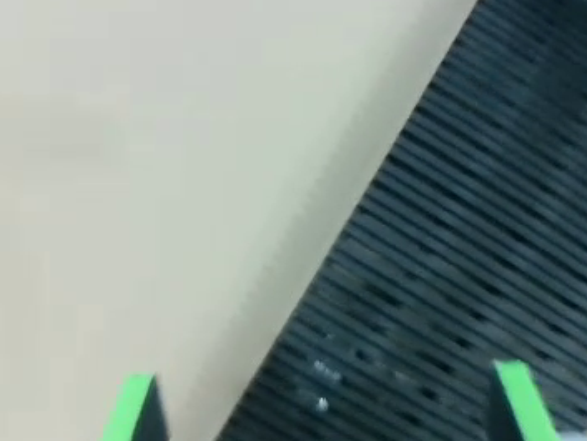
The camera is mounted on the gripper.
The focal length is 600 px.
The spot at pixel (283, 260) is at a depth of 31.9cm.
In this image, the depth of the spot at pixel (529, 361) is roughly 29.2cm.
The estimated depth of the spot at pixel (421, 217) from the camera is 30.4cm.
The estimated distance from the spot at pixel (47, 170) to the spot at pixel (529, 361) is 28.6cm.
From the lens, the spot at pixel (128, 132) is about 32.7cm away.
